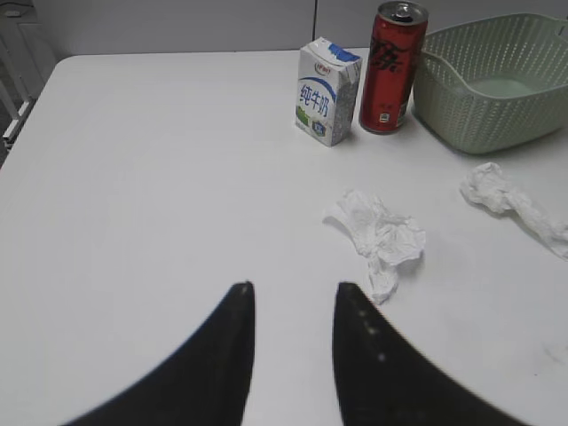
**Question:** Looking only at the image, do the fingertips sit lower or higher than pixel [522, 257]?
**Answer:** lower

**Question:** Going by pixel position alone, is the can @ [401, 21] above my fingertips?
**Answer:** yes

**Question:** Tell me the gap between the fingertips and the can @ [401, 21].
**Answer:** roughly 41.9 centimeters

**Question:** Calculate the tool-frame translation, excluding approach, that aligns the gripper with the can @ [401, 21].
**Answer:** 11.5 centimeters to the right and 8.7 centimeters up

